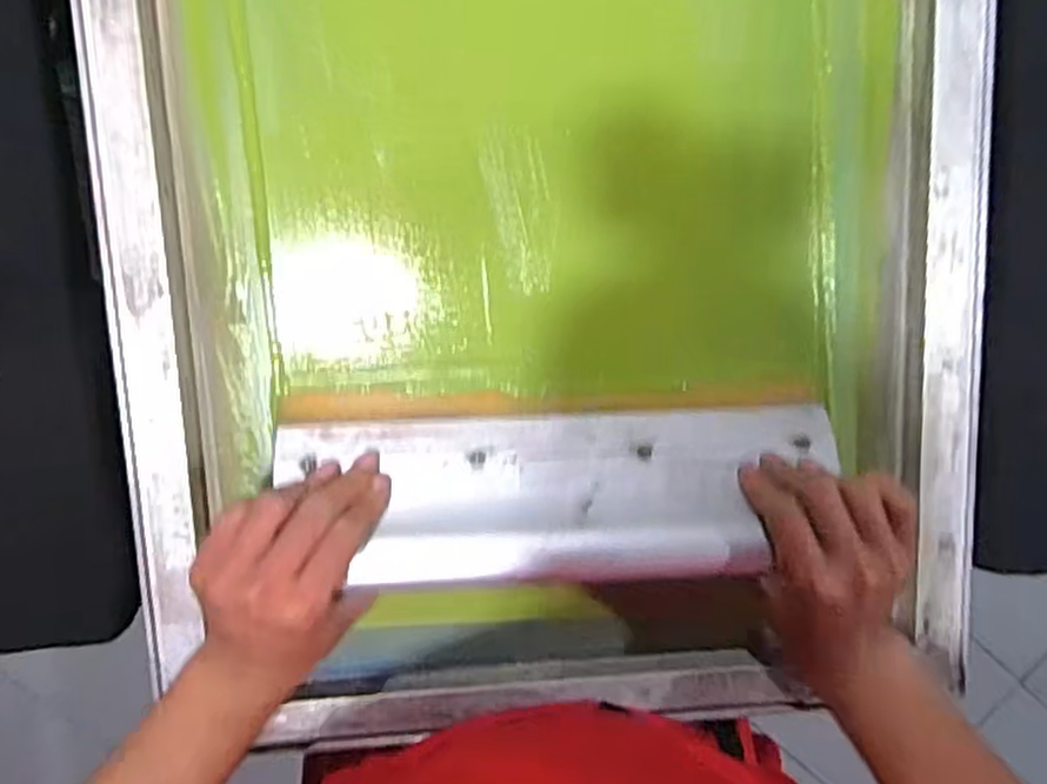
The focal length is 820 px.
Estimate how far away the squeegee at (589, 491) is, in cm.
48.0
